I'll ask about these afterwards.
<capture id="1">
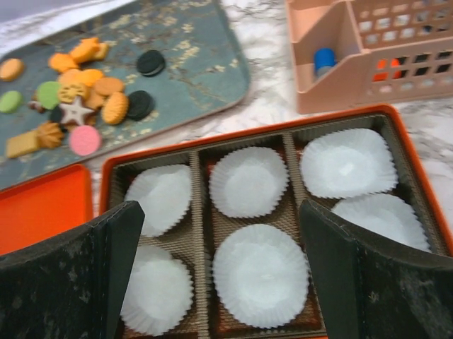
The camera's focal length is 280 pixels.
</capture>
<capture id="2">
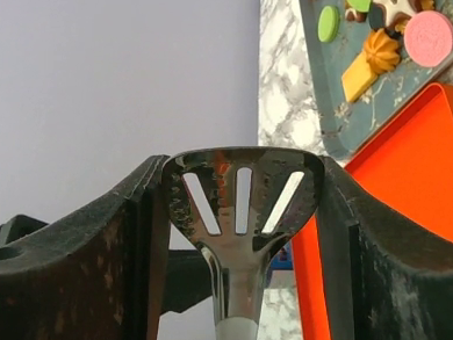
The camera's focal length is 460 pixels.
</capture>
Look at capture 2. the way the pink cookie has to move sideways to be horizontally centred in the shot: left.
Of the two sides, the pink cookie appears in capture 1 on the left.
